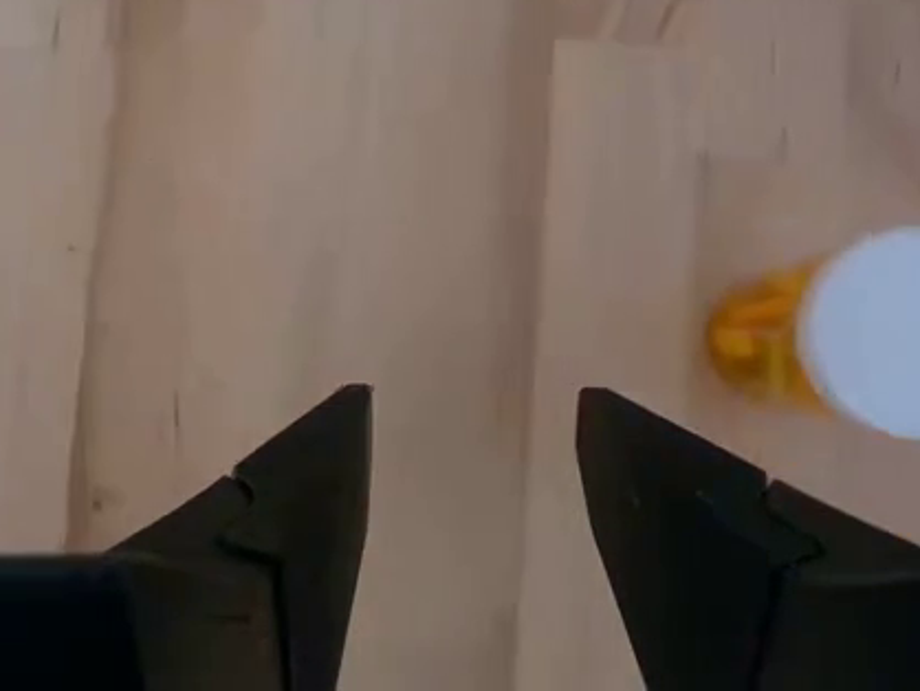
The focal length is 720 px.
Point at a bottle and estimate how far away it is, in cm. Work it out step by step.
Position in the image: (855, 331)
Endpoints: (866, 238), (866, 425)
Apparent size = 425 - 238 = 187 px
True size ≈ 4.1 cm
Distance from the camera = focal length * true size / apparent size = 720 * 4.1 / 187 = 15.8 cm
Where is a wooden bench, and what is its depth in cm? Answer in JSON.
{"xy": [368, 161], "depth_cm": 22.3}
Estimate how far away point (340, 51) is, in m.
0.226
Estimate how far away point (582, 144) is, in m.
0.223
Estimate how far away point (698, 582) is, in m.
0.070
